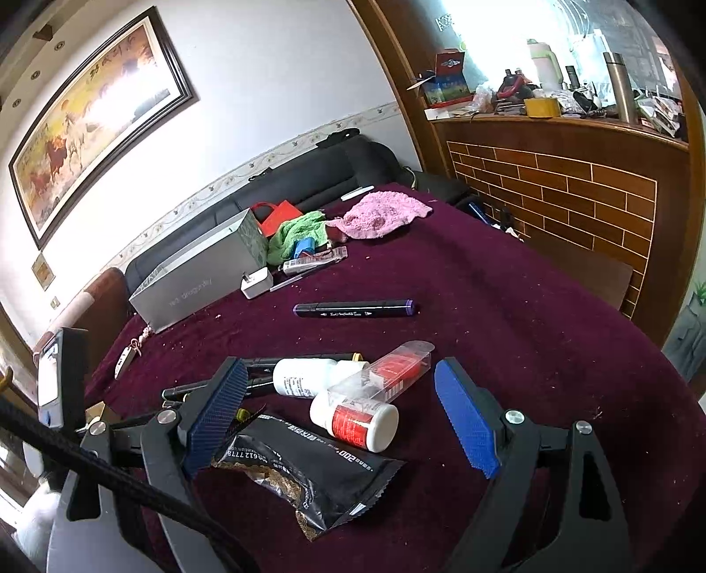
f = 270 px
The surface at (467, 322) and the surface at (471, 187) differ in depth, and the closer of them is the surface at (467, 322).
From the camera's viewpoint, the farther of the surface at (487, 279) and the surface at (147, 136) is the surface at (147, 136).
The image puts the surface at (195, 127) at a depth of 1261 mm.
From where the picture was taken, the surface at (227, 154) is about 1394 mm away.
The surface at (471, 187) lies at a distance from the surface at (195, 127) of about 1560 mm.
